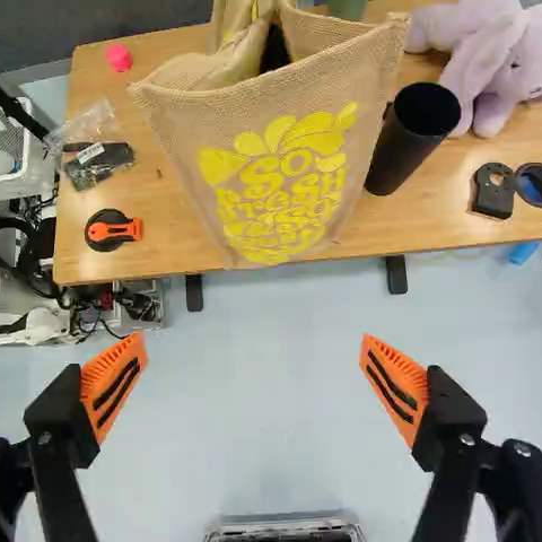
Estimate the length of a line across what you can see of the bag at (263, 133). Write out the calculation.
True size ≈ 22.1 cm
Edges: (146, 119), (373, 146)
Apparent size = √((373 - 146)² + (146 - 119)²) = 229 px
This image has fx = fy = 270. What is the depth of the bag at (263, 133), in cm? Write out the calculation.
Depth = focal length · true size / apparent size = 270 · 22.1 / 229 = 26.1 cm
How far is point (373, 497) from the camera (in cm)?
100.0
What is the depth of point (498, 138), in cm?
50.7
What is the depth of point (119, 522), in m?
1.059
